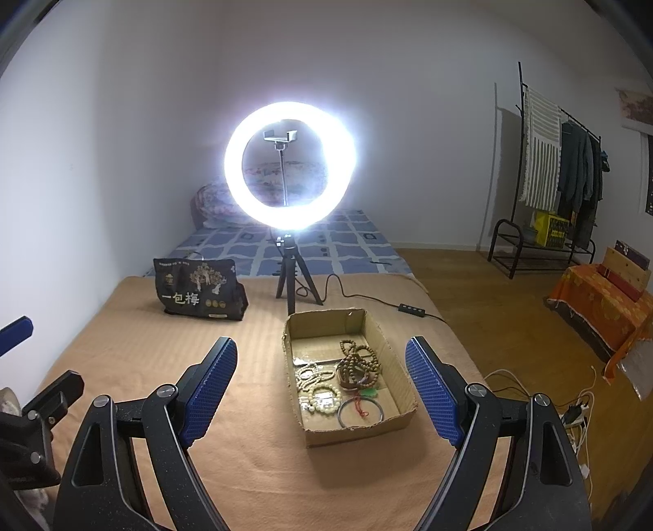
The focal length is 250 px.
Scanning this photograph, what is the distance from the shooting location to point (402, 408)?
338mm

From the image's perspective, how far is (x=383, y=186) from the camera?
1702mm

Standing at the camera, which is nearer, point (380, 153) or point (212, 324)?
point (212, 324)

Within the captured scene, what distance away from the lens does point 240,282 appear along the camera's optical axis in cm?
72.9

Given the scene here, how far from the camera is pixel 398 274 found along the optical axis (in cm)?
80.1

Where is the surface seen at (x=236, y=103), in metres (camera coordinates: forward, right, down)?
(1.353, -0.574, -1.135)

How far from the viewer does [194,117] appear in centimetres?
106.1

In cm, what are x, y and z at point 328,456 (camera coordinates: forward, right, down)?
(28.3, 1.0, 26.0)

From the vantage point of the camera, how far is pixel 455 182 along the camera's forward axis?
5.561 feet

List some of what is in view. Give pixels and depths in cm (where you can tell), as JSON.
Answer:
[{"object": "black snack bag", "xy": [200, 292], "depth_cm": 54.8}, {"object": "small tripod", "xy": [292, 286], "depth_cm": 55.9}, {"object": "shallow cardboard box", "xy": [380, 333], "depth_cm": 44.6}, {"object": "green pendant", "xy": [369, 392], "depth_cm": 37.7}, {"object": "silver bangle", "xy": [361, 413]}]

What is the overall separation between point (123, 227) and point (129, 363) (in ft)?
1.725

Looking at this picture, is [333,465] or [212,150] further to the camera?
[212,150]

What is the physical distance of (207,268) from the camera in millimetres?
529

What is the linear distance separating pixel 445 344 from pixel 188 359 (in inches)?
21.64

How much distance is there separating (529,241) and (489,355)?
1.245 metres

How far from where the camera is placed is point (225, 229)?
4.128 feet

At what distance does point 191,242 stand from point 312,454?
111.3 centimetres

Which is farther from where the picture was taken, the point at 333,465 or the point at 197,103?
the point at 197,103
